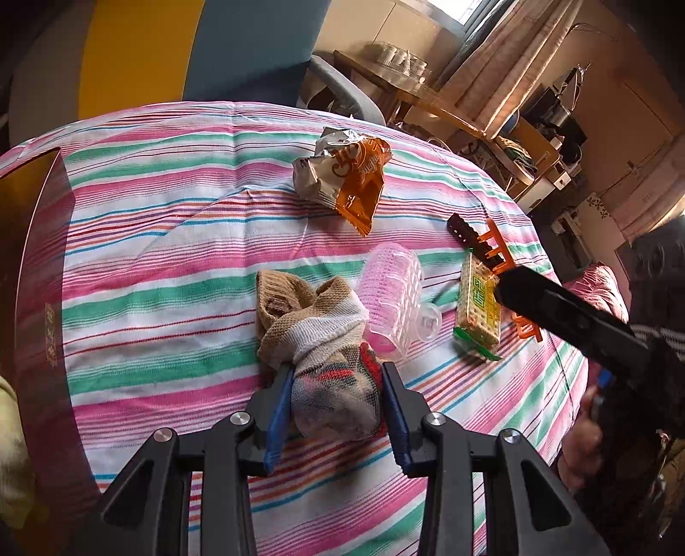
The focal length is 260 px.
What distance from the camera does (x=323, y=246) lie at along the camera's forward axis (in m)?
0.192

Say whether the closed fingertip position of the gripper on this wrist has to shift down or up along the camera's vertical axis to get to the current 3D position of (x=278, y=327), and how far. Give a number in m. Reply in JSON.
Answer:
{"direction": "up", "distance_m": 0.022}

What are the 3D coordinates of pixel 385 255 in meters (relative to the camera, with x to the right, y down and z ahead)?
(0.030, -0.027, 0.156)

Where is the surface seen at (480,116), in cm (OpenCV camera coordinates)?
(76.2, -96.8, 98.6)

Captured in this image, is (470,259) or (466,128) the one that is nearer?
(470,259)

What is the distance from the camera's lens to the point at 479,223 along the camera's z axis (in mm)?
322

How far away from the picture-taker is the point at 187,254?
147 millimetres

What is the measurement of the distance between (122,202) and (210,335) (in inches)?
5.25

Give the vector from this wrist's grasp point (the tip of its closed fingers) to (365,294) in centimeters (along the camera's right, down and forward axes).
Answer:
(1.5, -3.7, 0.3)

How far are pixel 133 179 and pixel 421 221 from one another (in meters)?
0.278

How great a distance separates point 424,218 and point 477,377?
0.563 feet

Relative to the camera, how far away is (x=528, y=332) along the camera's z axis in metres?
0.212

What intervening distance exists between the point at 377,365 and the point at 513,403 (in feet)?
0.587

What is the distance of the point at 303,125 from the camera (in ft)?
0.896

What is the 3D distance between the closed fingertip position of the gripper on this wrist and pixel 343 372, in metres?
0.030

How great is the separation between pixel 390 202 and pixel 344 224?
0.076 m

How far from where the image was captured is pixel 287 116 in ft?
0.896

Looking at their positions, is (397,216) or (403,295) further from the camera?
(397,216)

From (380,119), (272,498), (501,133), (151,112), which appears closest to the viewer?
(272,498)

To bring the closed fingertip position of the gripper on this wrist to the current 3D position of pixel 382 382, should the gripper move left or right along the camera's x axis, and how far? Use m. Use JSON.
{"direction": "right", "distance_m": 0.019}

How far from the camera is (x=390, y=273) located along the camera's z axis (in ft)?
0.470

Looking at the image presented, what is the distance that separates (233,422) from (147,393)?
2.75 inches

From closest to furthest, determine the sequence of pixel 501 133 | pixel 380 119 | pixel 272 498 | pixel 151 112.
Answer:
pixel 272 498 < pixel 151 112 < pixel 380 119 < pixel 501 133

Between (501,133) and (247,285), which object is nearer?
(247,285)

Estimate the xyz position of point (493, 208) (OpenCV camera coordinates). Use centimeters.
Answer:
(27.9, -16.2, 38.9)

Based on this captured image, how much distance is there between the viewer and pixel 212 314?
13.7cm

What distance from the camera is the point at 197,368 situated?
12.0 centimetres
